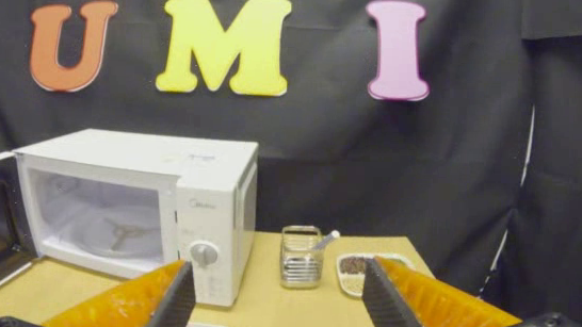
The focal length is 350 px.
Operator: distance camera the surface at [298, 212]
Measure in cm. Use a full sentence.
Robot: The surface at [298, 212] appears at a camera distance of 95.6 cm.
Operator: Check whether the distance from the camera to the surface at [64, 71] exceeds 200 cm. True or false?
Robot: False
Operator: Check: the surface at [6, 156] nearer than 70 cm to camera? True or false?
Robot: True
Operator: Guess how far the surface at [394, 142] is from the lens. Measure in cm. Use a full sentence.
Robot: The camera is separated from the surface at [394, 142] by 89.6 cm.
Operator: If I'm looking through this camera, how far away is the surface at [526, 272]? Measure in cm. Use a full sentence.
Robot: The camera is separated from the surface at [526, 272] by 77.0 cm.
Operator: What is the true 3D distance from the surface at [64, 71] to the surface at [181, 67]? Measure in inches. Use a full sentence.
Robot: distance from the surface at [64, 71] to the surface at [181, 67] is roughly 15.1 in
